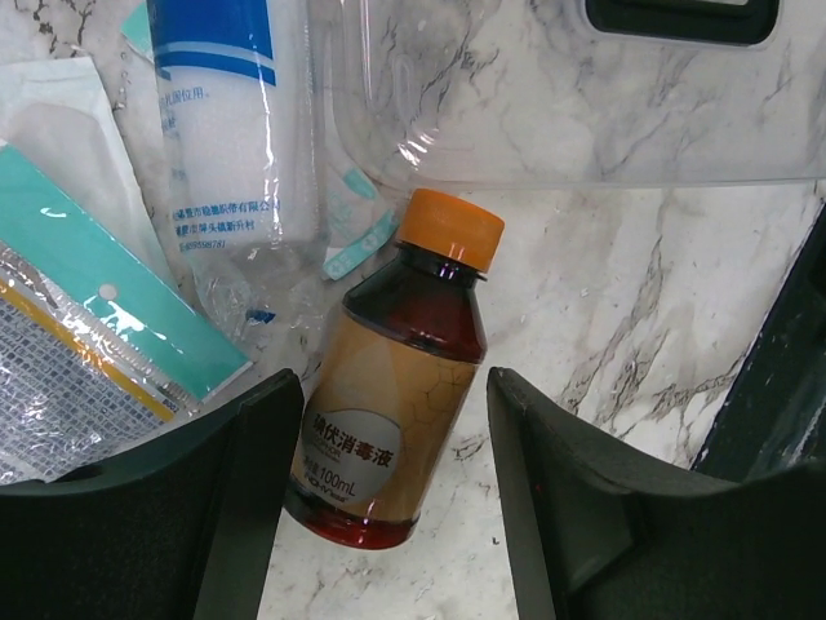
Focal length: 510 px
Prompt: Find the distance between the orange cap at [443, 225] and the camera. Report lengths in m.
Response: 0.135 meters.

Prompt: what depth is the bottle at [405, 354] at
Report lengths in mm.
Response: 130 millimeters.

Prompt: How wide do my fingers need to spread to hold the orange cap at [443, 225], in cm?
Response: 1.6 centimeters.

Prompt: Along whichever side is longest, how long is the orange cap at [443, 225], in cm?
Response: 2.7 centimeters.

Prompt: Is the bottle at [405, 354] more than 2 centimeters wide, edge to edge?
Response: Yes.

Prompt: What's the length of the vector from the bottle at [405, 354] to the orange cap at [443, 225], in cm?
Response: 3.6 centimeters.

